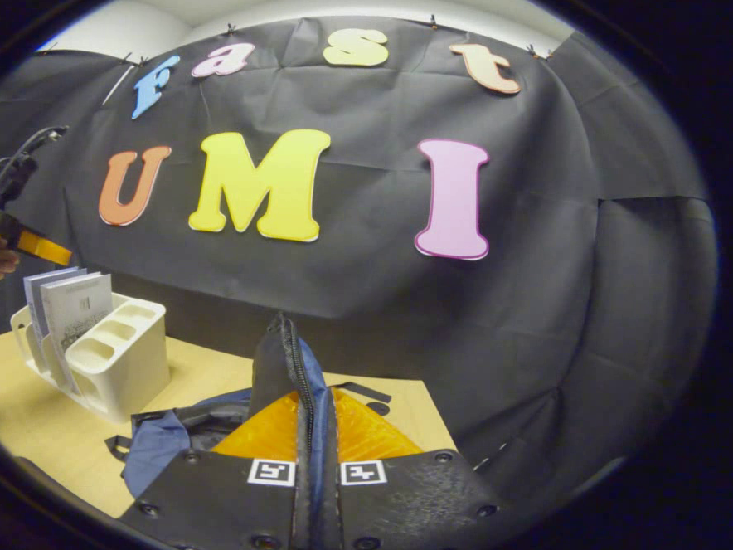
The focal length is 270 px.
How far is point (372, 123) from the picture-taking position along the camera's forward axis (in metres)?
0.577

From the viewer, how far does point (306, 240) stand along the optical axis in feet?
1.934

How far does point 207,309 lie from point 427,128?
0.755 meters

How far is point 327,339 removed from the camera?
24.08 inches

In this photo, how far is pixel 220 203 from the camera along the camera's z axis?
59.5cm

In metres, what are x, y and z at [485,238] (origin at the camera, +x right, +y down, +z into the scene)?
(0.264, -0.093, 0.557)

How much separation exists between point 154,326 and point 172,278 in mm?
278

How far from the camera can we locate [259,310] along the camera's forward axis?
1.953 ft

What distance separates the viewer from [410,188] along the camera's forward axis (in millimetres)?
564

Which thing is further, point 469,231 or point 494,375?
point 494,375

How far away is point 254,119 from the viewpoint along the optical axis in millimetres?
578

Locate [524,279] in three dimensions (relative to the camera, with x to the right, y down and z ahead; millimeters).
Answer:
(383, 4, 577)

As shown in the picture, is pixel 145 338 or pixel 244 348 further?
pixel 244 348

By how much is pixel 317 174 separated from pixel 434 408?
0.665 meters

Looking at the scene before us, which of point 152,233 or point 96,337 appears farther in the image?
point 152,233

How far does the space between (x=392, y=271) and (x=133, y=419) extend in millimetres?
597

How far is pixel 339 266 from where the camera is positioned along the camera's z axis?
0.584 meters

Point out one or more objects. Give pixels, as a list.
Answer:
- books (78, 309)
- light wooden table (27, 417)
